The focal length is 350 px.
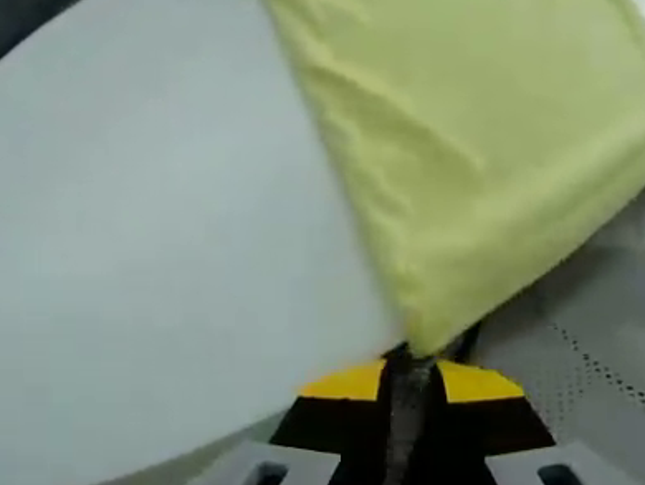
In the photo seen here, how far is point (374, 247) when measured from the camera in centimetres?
13.4

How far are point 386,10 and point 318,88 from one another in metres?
0.057

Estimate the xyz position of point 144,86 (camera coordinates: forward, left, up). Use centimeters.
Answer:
(12.8, 8.1, 6.3)

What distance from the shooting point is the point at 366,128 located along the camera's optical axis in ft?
0.446

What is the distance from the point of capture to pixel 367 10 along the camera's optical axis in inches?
5.54

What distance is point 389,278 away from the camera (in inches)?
5.25

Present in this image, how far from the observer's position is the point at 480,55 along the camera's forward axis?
147 mm

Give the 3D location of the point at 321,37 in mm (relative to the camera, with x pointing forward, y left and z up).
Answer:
(138, 5, 90)

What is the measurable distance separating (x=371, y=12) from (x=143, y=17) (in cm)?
11.5

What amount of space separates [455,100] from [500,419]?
0.133 m

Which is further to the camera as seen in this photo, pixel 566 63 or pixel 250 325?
pixel 566 63

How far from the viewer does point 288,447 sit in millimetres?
69

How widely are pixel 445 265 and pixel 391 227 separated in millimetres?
27

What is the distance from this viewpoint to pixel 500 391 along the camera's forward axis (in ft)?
0.272

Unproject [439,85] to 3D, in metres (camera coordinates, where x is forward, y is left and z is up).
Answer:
(0.141, -0.051, 0.072)

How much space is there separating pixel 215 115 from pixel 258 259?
0.059 meters

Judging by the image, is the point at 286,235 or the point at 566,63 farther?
the point at 566,63

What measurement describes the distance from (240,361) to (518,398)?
0.310ft

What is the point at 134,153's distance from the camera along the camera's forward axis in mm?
126

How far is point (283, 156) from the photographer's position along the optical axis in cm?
13.3

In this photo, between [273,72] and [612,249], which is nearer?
[273,72]
